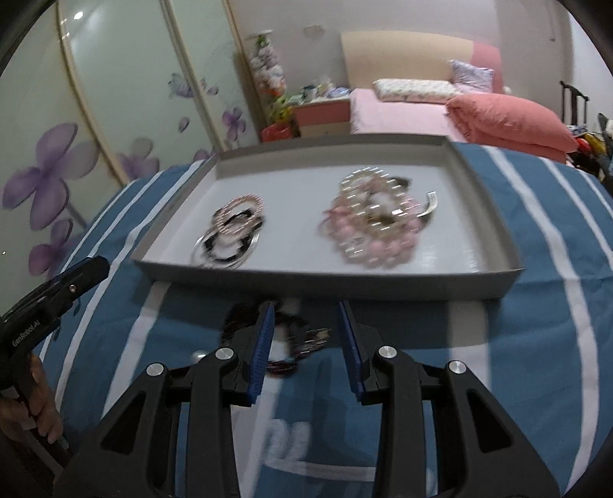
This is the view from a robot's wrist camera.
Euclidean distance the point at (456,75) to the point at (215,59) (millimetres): 1912
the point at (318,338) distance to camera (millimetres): 141
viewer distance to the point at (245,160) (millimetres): 307
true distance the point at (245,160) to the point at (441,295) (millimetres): 290
